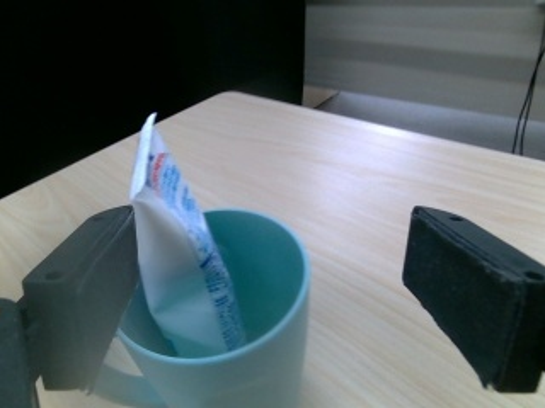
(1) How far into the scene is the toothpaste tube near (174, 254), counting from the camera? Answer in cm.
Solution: 13.9 cm
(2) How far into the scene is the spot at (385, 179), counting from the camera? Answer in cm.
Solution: 37.3 cm
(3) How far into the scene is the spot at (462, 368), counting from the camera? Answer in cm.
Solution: 22.0 cm
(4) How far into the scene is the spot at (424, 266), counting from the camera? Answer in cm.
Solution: 9.3 cm
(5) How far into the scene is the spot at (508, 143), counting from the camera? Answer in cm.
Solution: 128.1 cm
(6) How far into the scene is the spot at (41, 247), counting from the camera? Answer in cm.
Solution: 33.2 cm
